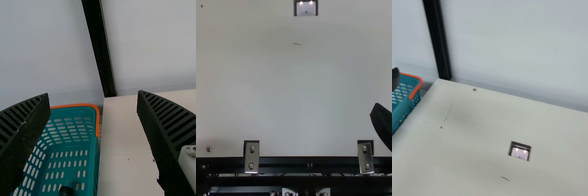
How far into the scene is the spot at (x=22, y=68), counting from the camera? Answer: 53.5 cm.
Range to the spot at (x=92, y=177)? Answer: 30.8 cm.
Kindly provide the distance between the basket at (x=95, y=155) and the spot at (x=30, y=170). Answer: 25.6 cm.
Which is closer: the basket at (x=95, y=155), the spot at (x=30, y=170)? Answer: The basket at (x=95, y=155).
